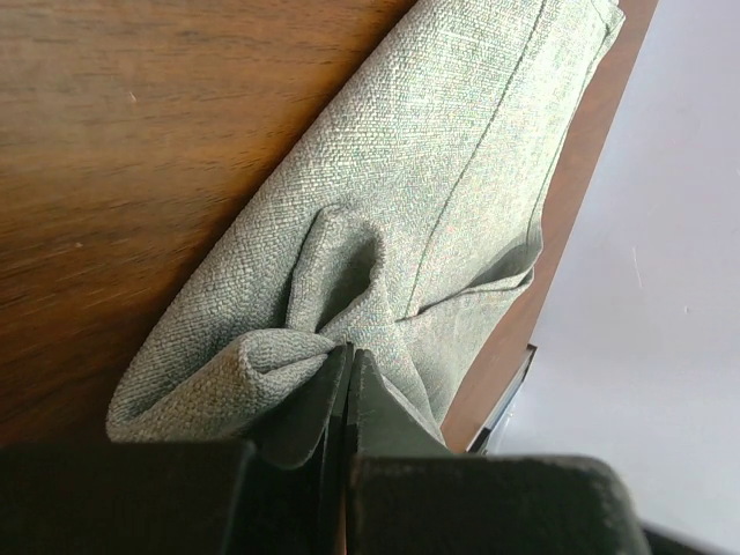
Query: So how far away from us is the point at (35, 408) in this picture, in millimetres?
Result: 77 millimetres.
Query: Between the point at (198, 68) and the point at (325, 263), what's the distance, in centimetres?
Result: 5.4 centimetres.
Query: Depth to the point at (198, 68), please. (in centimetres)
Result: 7.7 centimetres.
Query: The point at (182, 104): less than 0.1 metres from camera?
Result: Yes.
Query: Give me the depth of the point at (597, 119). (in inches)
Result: 17.3 inches.
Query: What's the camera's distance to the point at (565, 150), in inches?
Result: 14.6 inches.
